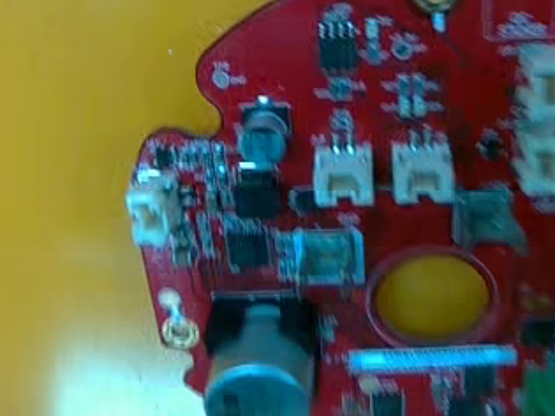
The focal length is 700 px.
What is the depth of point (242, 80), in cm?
9.5
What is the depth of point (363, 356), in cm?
11.7
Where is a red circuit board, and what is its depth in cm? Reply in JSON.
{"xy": [469, 81], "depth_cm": 9.4}
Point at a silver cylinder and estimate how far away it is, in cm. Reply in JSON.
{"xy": [258, 385], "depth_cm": 9.9}
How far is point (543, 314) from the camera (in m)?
0.113
